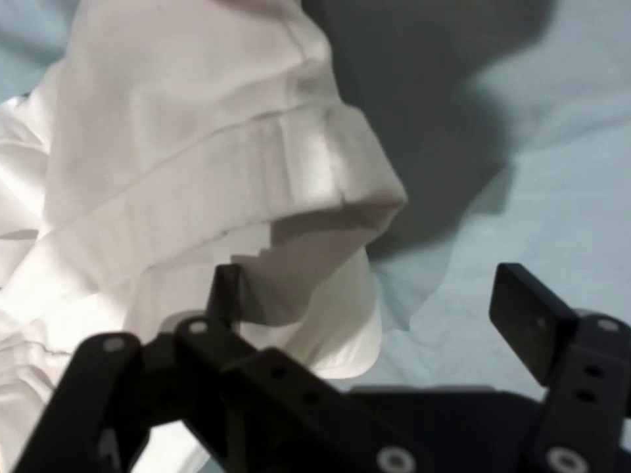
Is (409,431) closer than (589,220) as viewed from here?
Yes

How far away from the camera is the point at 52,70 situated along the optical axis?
8.18 inches

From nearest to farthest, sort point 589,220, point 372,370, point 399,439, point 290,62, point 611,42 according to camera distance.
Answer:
1. point 399,439
2. point 290,62
3. point 611,42
4. point 589,220
5. point 372,370

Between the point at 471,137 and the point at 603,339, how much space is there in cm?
13.7

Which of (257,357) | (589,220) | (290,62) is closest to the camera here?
(257,357)

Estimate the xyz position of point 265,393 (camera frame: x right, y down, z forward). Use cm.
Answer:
(-0.9, 2.8, 8.6)

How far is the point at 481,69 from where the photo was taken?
216mm

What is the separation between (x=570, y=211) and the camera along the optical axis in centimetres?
25.2

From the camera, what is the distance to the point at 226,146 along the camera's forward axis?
0.148m

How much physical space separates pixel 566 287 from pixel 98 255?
0.805ft

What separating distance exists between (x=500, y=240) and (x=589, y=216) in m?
0.042

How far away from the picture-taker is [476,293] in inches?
11.52

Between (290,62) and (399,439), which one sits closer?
(399,439)

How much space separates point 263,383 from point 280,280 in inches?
2.88

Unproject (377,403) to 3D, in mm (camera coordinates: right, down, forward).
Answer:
(12, 32, 94)

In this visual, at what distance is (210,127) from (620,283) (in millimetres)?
240

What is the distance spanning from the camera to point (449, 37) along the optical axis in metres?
0.210

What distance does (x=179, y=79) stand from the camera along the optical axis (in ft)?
0.513

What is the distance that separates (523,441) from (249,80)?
0.382ft

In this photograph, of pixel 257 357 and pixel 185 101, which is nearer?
pixel 257 357

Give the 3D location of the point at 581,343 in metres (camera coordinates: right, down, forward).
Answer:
(0.060, 0.024, 0.115)

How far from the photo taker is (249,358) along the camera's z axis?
0.096 m

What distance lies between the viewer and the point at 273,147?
0.143 meters
